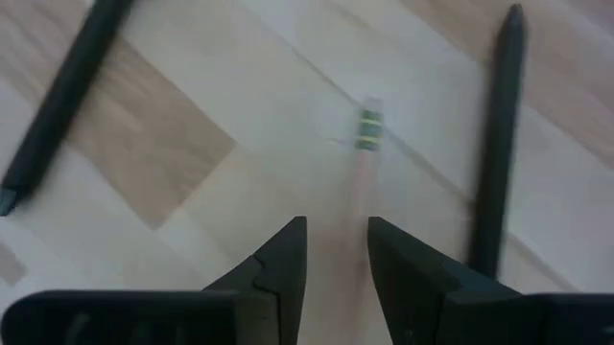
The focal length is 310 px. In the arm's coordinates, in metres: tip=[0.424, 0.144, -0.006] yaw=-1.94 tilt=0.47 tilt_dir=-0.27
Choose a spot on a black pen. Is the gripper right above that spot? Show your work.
Black pen: pixel (45, 134)
Spot straight below the gripper: (338, 226)
Error right in the picture ≈ -0.113 m
Error up in the picture ≈ 0.036 m
Picture right, in the arm's axes = (cos(yaw), sin(yaw)) = (cos(-1.94), sin(-1.94)) = (-0.361, -0.933)
Picture up, in the arm's axes = (-sin(yaw), cos(yaw)) = (0.933, -0.361)
Move = error right · picture right + error up · picture up = -0.113 · (-0.361, -0.933) + 0.036 · (0.933, -0.361) = (0.074, 0.092) m
Goal = tip + move = (0.424, 0.144) + (0.074, 0.092) = (0.498, 0.236) m
Distance to move = √(0.074² + 0.092²) = 0.118 m
Lined up (within 0.02 m)? 0.118 ≥ 0.02, so no
